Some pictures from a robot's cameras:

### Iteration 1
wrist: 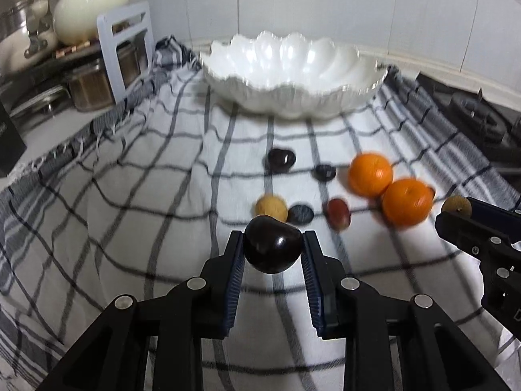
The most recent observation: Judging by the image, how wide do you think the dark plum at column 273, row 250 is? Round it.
It's about 3 centimetres across.

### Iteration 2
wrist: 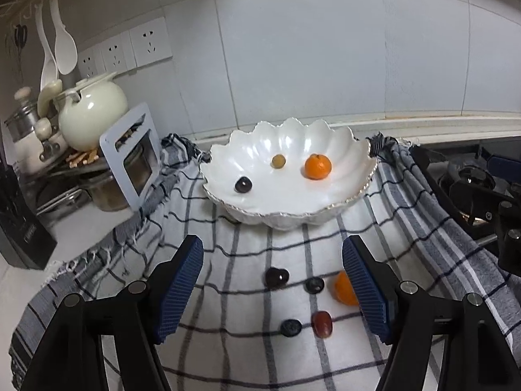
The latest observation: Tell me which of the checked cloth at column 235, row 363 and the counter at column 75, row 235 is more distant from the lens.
The counter is more distant.
